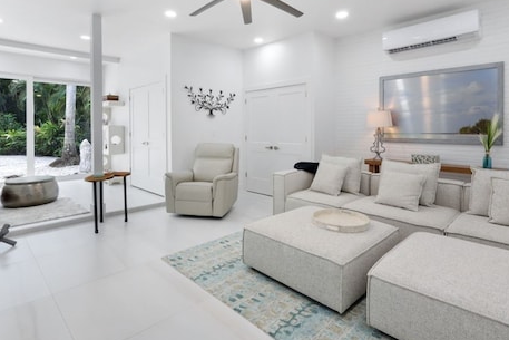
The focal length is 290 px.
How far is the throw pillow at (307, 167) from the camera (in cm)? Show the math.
Edge pixels: (294, 163), (317, 170)
Physical span ≈ 31.5 cm
Span in the image = √((317 - 294)² + (170 - 163)²) = 24 px
Distance from the camera = focal length · physical span / span in the image = 290 · 31.5 / 24 = 380.6 cm
